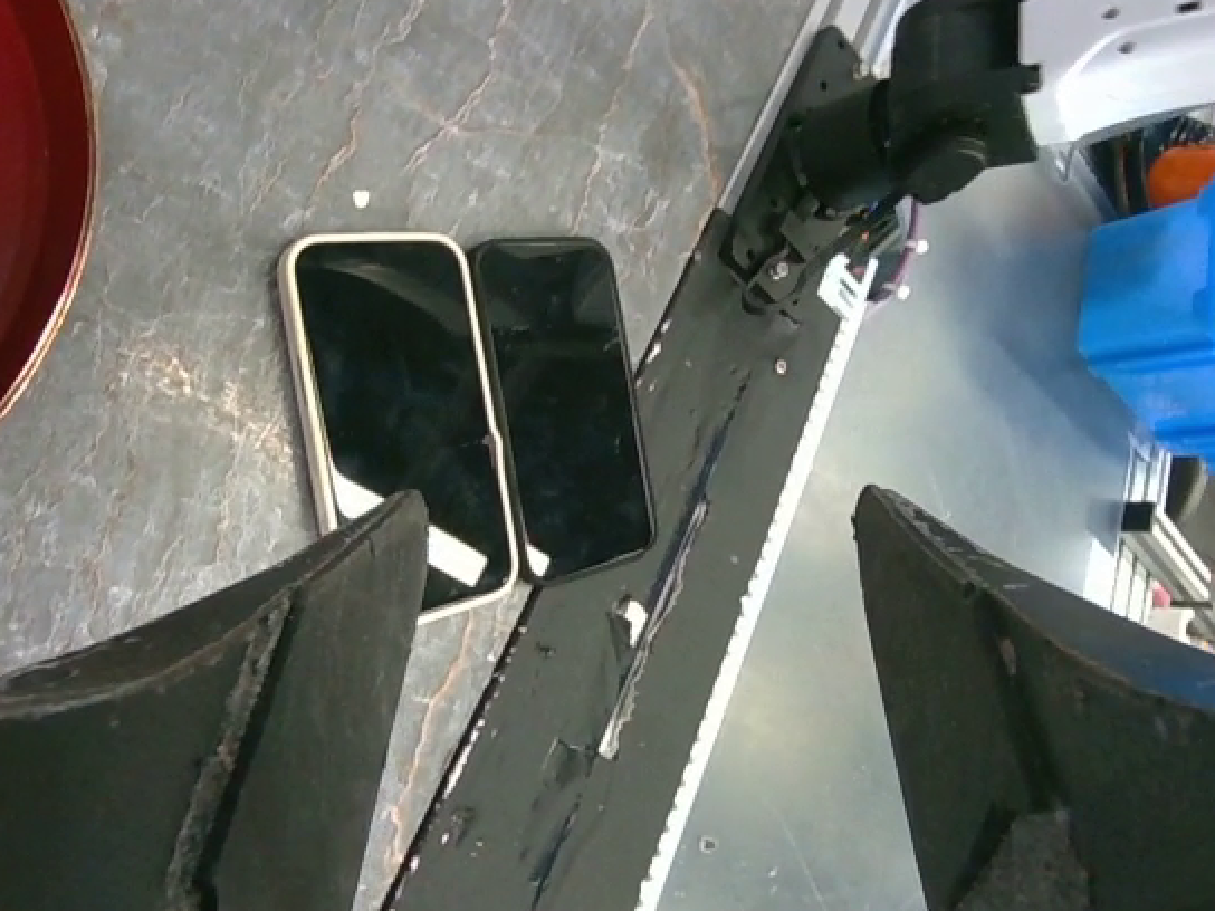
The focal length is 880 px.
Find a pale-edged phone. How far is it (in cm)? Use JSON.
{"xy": [396, 414], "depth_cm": 33.6}
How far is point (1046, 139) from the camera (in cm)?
40.2
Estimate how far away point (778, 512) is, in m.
0.479
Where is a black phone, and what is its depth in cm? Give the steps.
Location: (563, 398)
Opposite edges: (536, 237), (602, 563)
Size in pixels = √((602 - 536)² + (563 - 237)²) = 333 px
Real size ≈ 14.7 cm
Distance from the camera = focal length · real size / size in pixels = 880 · 14.7 / 333 = 38.8 cm
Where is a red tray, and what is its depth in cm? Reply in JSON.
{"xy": [12, 193], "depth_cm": 26.9}
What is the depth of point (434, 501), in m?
0.341
